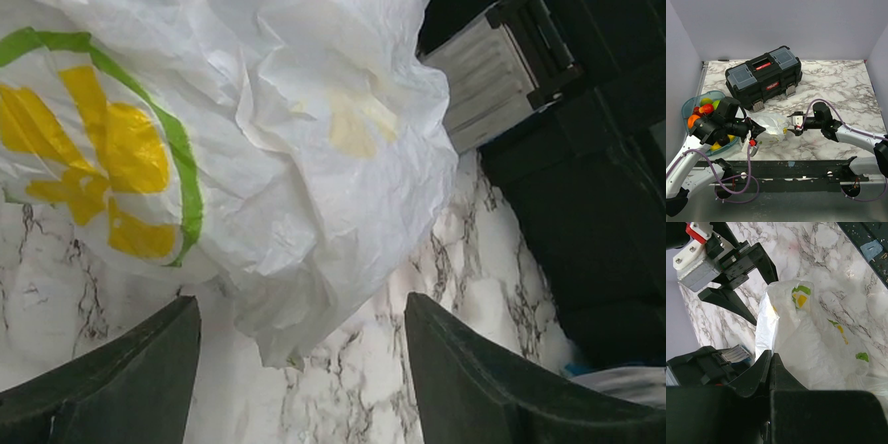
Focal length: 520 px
sideways offset of the bag at <226, 117> from fingertips	left: 12mm
